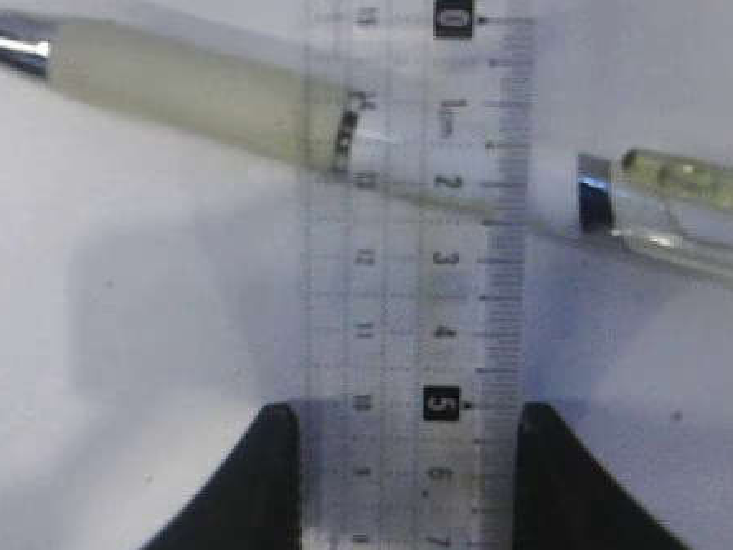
From the camera's point of view, is the pale pen at (x=210, y=91) more than 0.2 meters away? Reply YES or NO.
NO
Distance of the surface at (x=297, y=10) from camera < 0.21 meters? Reply YES or NO.
YES
The surface at (x=601, y=547) — depth? Roughly is fine.
Relative to the camera, the surface at (x=601, y=547) sits at a depth of 0.08 meters.
Tell me how far it is between the pale pen at (x=210, y=91) and the surface at (x=297, y=10). Roughly is fine.
The distance of the pale pen at (x=210, y=91) from the surface at (x=297, y=10) is about 0.02 meters.
Where along the depth axis is the surface at (x=56, y=529), counting from the camera? Roughly is fine.
The camera is separated from the surface at (x=56, y=529) by 0.13 meters.
Tell me the distance from the viewpoint to the surface at (x=25, y=241). Roughly is fine.
The image puts the surface at (x=25, y=241) at a depth of 0.12 meters.
What's the camera depth reading for the surface at (x=223, y=493)? Roughly is fine.
The surface at (x=223, y=493) is at a depth of 0.09 meters.
Say whether the surface at (x=170, y=179) is located less than 0.077 meters from the camera that shot this. Reply YES or NO.
NO
